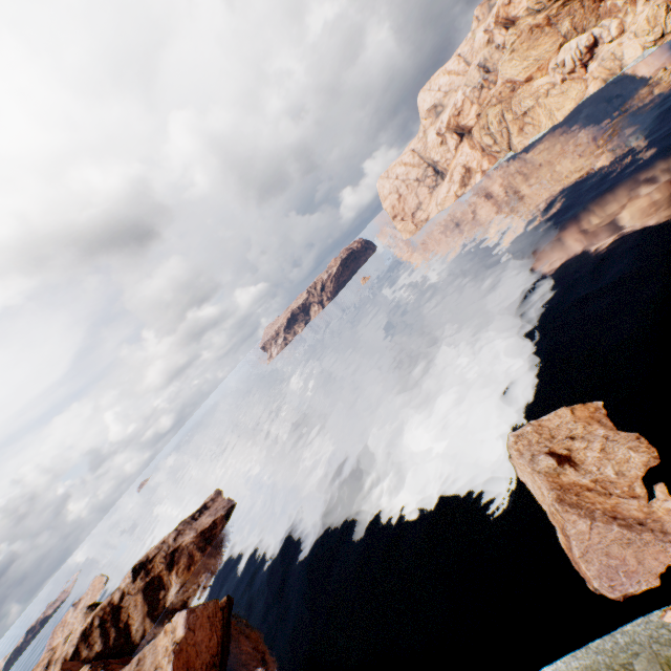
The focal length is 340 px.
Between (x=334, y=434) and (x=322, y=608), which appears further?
(x=334, y=434)

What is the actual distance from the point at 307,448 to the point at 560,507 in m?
52.1

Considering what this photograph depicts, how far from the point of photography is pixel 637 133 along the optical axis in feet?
185

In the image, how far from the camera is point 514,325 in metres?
45.0

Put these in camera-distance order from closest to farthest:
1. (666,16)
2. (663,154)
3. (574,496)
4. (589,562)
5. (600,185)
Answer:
(589,562)
(574,496)
(663,154)
(600,185)
(666,16)

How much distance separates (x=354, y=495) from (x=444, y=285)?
162 feet

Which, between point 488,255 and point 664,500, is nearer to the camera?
point 664,500

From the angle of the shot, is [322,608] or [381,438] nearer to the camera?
[322,608]

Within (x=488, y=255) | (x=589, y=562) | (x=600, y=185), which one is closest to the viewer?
(x=589, y=562)

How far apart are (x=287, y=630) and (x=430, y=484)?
22712 mm

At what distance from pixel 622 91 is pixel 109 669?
150081mm

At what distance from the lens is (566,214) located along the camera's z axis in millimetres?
55469

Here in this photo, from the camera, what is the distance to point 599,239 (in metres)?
44.0

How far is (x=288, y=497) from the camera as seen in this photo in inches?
2357

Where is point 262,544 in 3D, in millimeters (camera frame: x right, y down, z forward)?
(-11966, 34348, 55094)

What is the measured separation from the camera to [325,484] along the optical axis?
5322 cm

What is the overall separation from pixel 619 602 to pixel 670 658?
126 inches

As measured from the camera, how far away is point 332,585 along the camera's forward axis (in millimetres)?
36781

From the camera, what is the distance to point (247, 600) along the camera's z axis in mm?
47094

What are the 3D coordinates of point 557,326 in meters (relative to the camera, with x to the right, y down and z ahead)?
(25.51, -1.03, 38.59)

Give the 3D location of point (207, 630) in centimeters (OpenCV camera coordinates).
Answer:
(-1564, 3593, 4084)

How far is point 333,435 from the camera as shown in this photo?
6381 cm

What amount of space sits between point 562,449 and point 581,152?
2795 inches
